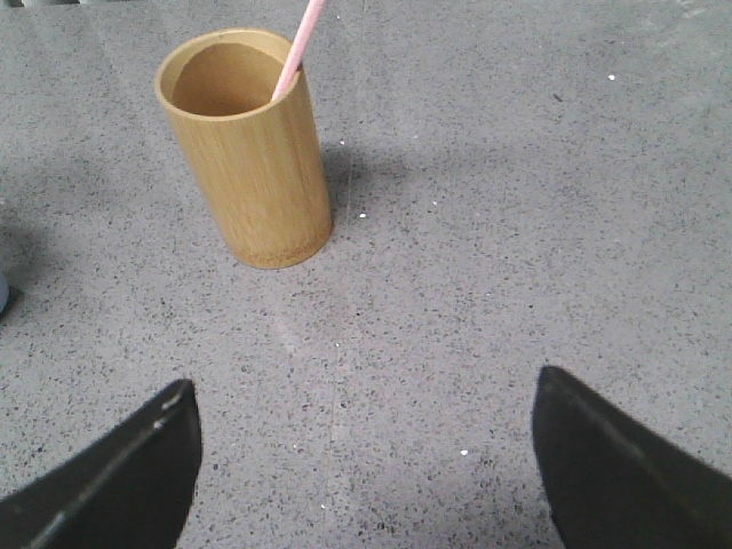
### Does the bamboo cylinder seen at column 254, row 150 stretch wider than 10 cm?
no

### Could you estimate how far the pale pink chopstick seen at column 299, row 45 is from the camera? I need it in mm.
It's about 284 mm away.

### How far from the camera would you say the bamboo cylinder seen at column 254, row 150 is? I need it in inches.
11.7 in.

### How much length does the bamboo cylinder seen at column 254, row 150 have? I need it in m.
0.146 m or so.

